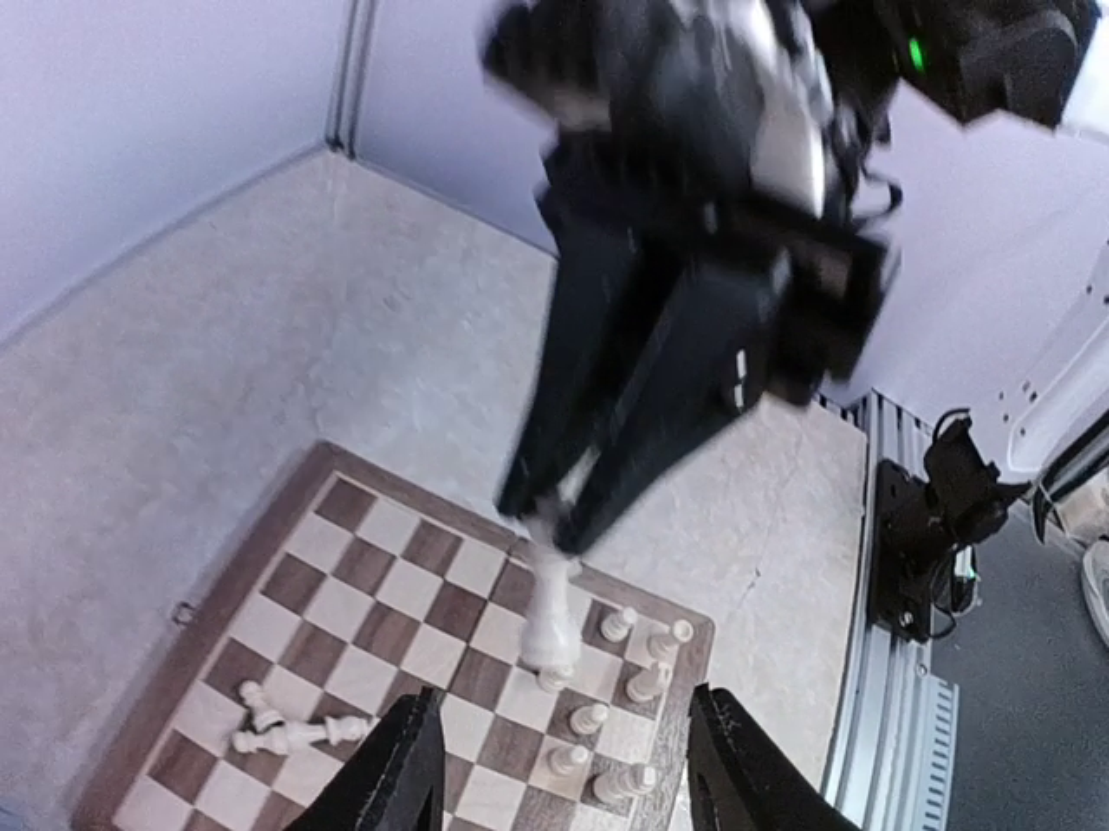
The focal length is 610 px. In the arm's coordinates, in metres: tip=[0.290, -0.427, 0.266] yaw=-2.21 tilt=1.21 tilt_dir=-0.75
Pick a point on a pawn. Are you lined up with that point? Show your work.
Pawn: at (264, 717)
Where the gripper would land if it went straight down: (432, 821)
Error right in the picture: about -0.090 m
Error up in the picture: about 0.038 m
Picture right, in the arm's axes = (cos(yaw), sin(yaw)) = (cos(-2.21), sin(-2.21)) = (-0.597, -0.803)
Picture up, in the arm's axes = (-sin(yaw), cos(yaw)) = (0.803, -0.597)
Move = error right * picture right + error up * picture up = -0.090 * (-0.597, -0.803) + 0.038 * (0.803, -0.597) = (0.084, 0.050) m
Goal = tip + move = (0.290, -0.427) + (0.084, 0.050) = (0.374, -0.377) m
Distance to move = sqrt(0.084^2 + 0.050^2) = 0.098 m
Lined up (within 0.02 m)? 0.098 >= 0.02, so no
